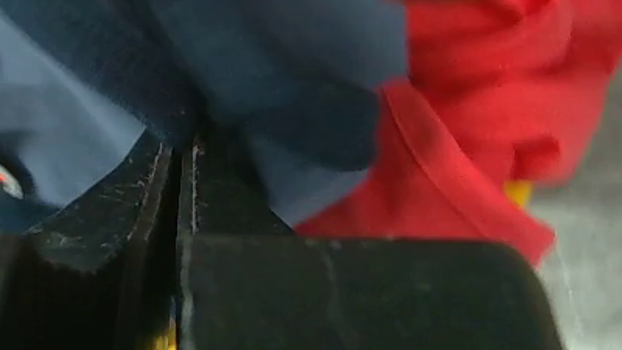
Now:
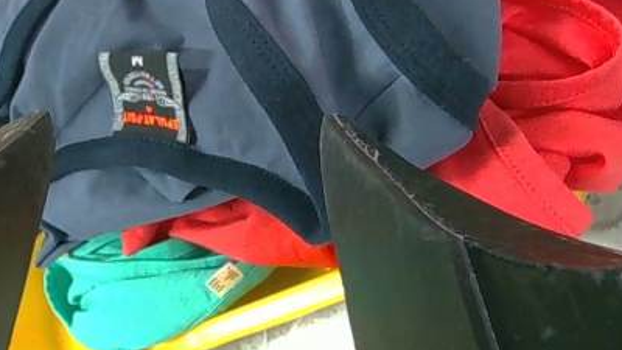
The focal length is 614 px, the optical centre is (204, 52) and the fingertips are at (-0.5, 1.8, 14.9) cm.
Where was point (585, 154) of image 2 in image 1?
[530, 139]
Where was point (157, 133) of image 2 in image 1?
out of view
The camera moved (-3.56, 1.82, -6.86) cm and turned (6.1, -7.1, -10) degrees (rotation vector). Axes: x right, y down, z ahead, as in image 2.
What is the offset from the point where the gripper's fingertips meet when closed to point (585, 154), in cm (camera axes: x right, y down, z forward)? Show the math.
Match in image 1: (530, 139)
Lens distortion: small
Without the rotation = (530, 139) rotated by (-6.1, 7.1, 10) degrees = (617, 285)
Disparity in y = 285 - 154 = 131 px
Pixels from centre = 285 - 52 = 233 px
Depth = (focal length · move down - pixels from centre · move ahead) / disparity = (614 · 1.82 - 233 · (-6.86)) / 131 = (1117.48 - (-1598.38)) / 131 = 2715.86 / 131 = 20.7 cm
Right of the camera ≈ 13.0 cm
Down from the camera ≈ 3.5 cm
Offset = (right, down, depth) - fingertips = (13.0, 3.5, 20.7) - (-0.5, 1.8, 14.9) = (13.5, 1.7, 5.8) cm
Between the fingers? no
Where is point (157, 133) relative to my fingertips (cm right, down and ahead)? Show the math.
Match in image 1: out of view, so can't triangulate
Depth ≈ 27.0 cm
Right of the camera = (x - centre x) · depth / focal length = (157 - 204) · 27.0 / 614 = -2.1 cm
Down from the camera = (y - centre y) · depth / focal length = (133 - 52) · 27.0 / 614 = 3.6 cm
Offset = (right, down, depth) - fingertips = (-2.1, 3.6, 27.0) - (-0.5, 1.8, 14.9) = (-1.6, 1.8, 12.1) cm
Between the fingers? no
